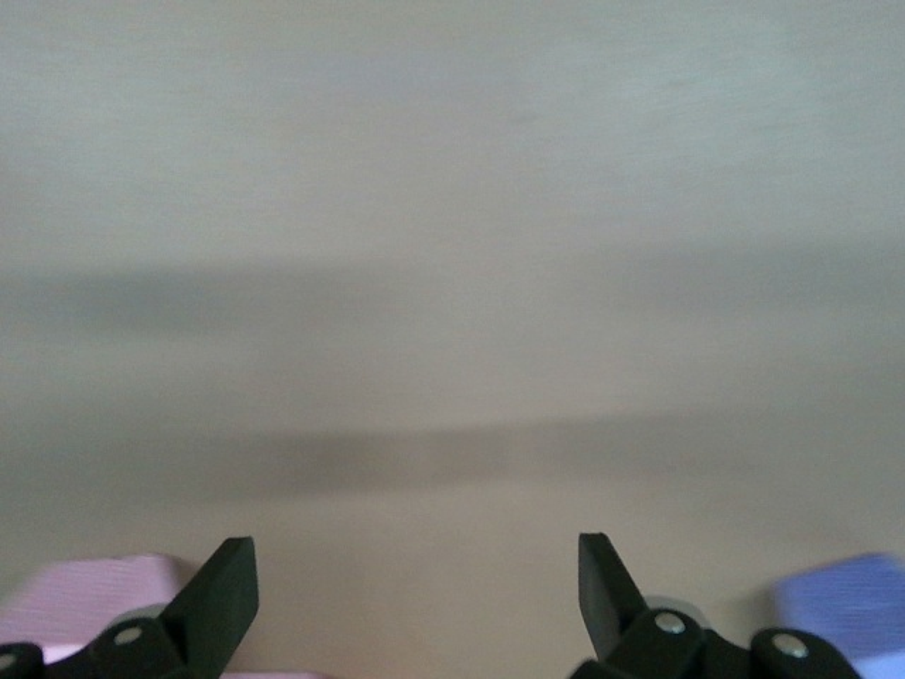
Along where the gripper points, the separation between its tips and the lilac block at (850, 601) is 4.1 inches.
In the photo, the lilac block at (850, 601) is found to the right of the gripper.
